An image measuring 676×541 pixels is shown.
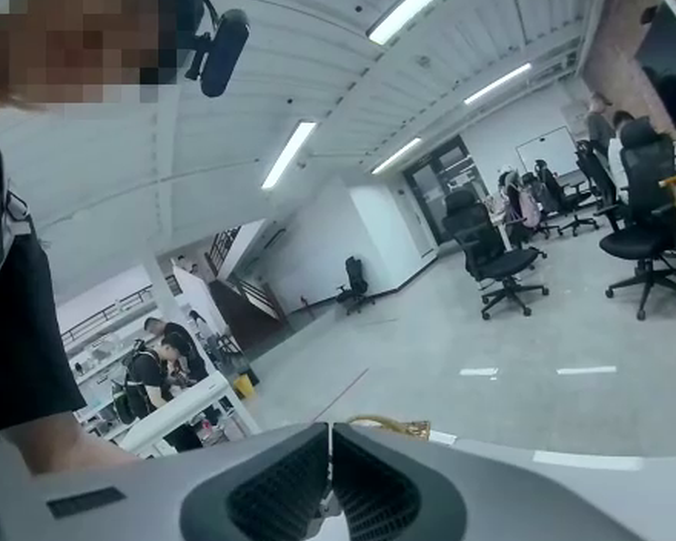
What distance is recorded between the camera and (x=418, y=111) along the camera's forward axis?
12.174ft

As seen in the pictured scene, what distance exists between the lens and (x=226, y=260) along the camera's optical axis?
4973 millimetres

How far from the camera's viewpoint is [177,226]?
10.815ft

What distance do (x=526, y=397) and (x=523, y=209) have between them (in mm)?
2323

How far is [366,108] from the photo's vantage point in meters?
3.073

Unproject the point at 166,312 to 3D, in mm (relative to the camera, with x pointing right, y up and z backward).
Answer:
(-2467, -524, -2852)

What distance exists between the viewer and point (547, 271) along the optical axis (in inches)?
83.55

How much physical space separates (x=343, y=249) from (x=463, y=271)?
236.3 centimetres

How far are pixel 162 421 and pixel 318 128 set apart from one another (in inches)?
139.44

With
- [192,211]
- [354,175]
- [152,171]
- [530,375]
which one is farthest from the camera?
[354,175]

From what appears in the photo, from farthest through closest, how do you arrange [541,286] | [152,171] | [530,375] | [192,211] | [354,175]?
1. [354,175]
2. [192,211]
3. [152,171]
4. [541,286]
5. [530,375]

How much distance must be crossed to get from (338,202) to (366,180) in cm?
81.1

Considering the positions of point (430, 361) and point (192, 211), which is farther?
point (192, 211)

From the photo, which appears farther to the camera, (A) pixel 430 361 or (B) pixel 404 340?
(B) pixel 404 340

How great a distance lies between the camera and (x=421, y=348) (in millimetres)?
2041

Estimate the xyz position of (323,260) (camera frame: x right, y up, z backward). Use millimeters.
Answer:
(-321, 226, -5164)

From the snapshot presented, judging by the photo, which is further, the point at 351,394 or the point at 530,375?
the point at 351,394

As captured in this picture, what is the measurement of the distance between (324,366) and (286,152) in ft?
8.467

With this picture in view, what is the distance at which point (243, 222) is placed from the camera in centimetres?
412.7

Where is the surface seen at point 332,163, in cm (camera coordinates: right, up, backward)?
(-9.5, 199.8, -427.0)

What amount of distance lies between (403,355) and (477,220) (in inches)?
59.80

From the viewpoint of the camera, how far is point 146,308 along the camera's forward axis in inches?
102.59

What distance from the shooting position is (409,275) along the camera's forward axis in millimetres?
4853
